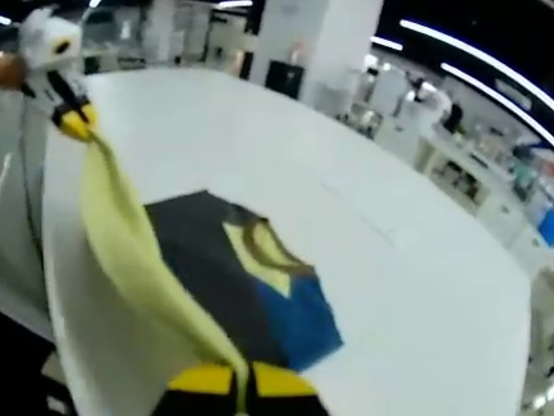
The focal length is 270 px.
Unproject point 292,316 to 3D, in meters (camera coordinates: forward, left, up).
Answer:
(0.302, -0.021, -0.129)

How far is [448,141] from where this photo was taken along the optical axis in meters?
2.724

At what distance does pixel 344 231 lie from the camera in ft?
1.607

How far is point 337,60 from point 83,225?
11.236 ft

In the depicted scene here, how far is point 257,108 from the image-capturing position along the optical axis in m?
1.076

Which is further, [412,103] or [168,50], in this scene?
[168,50]

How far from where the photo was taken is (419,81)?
4.351 meters

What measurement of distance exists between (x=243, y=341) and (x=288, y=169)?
0.451 m

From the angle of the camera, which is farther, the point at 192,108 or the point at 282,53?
the point at 282,53

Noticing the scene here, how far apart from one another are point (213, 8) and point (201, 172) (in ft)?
21.543

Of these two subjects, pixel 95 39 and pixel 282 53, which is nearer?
pixel 282 53

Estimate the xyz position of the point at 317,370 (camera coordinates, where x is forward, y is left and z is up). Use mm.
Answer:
(255, -51, -176)

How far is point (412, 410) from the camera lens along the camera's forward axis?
22.8cm

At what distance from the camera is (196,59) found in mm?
5490

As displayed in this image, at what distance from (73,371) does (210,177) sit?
42.2cm

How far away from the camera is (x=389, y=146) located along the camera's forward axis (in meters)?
2.413

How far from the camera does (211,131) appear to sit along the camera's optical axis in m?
0.737
